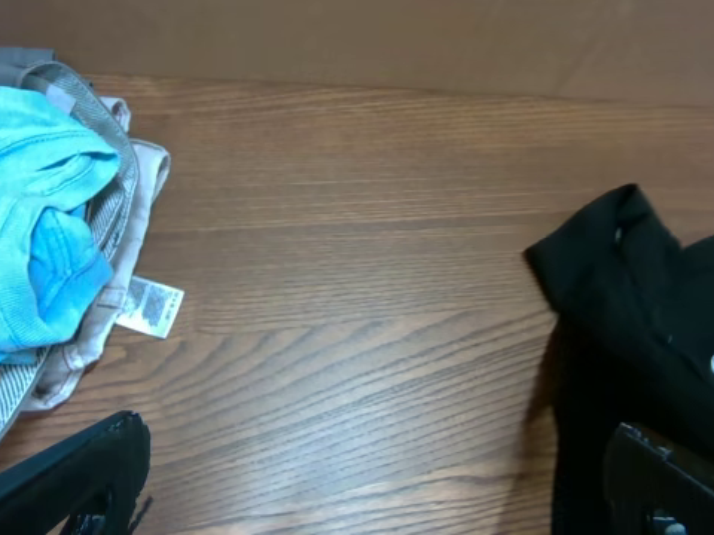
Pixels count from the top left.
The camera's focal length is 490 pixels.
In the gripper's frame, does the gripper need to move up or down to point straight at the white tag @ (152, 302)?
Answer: down
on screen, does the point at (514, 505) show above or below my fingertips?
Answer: below
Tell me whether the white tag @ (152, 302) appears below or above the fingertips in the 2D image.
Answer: above
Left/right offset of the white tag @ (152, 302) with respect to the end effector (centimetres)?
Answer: 16.3cm to the left
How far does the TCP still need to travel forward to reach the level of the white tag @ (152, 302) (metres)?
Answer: 0.228m
